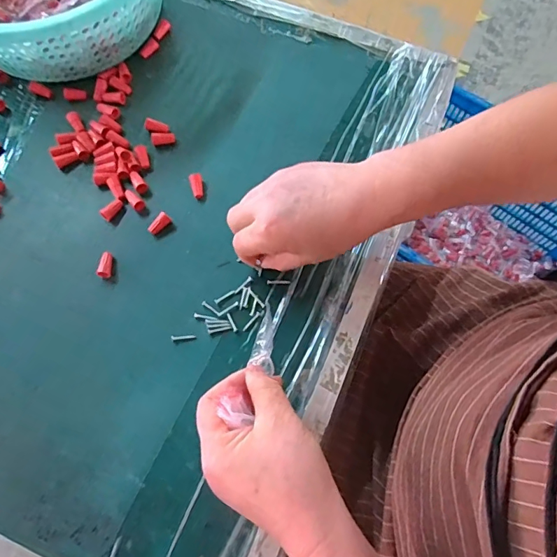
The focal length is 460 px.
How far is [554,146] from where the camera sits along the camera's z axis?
12.07 inches

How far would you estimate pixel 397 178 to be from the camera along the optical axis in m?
0.326

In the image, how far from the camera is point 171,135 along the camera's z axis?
468 mm

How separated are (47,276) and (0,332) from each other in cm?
6.1

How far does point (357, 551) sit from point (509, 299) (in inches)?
11.43

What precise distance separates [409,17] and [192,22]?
1.296 meters

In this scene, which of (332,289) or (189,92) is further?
(189,92)

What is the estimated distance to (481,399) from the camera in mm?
294

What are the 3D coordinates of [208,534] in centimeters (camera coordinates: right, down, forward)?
(-5.4, 19.6, 34.8)

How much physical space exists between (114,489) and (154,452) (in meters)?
0.040

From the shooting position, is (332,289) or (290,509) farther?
(332,289)

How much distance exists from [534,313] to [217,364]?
26.1 cm

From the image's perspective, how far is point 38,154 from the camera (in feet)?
1.532

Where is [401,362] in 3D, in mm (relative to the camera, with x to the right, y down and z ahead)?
(116, 79, 431)

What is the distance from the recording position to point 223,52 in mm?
509

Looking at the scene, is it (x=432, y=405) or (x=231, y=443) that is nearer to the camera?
(x=231, y=443)

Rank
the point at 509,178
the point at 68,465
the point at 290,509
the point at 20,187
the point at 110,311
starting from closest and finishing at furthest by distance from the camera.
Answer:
the point at 290,509, the point at 509,178, the point at 68,465, the point at 110,311, the point at 20,187

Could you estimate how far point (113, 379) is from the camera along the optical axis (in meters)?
0.387

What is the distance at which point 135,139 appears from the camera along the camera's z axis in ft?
1.534

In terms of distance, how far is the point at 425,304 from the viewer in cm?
45.4

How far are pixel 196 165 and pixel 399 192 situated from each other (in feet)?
0.730

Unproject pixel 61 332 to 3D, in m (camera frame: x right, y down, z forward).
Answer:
(-0.189, 0.047, 0.396)

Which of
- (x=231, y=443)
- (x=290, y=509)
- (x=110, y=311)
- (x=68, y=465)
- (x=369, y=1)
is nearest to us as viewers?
(x=290, y=509)
